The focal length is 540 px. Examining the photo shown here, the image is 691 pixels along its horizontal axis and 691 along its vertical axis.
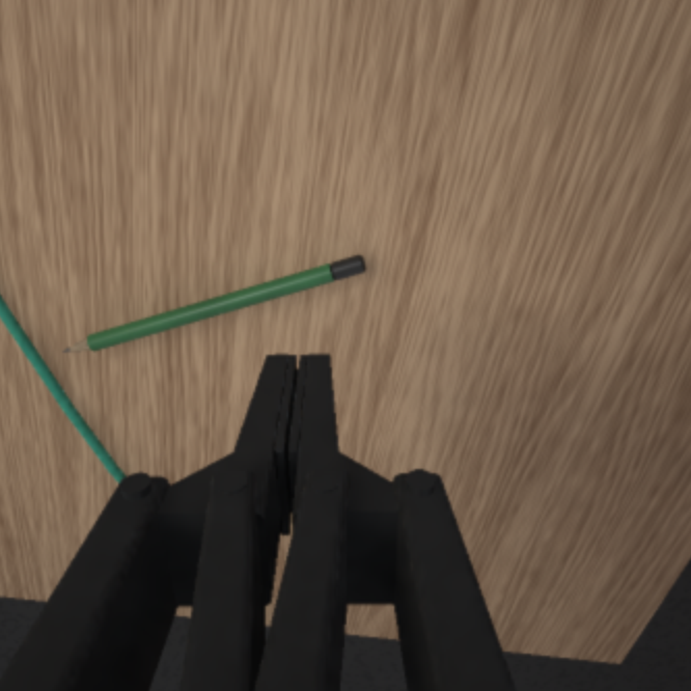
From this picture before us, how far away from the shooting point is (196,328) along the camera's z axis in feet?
0.723

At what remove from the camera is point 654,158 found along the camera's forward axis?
184 mm

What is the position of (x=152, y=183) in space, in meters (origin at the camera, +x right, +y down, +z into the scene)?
(-0.070, -0.059, 0.189)

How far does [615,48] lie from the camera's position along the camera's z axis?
0.166 m

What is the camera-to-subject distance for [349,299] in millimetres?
213

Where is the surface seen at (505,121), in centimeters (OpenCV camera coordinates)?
(5.4, -7.7, 17.7)

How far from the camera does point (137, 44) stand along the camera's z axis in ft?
0.543

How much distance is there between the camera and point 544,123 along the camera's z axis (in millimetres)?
178

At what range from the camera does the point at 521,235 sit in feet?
0.652

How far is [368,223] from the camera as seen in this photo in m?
0.196
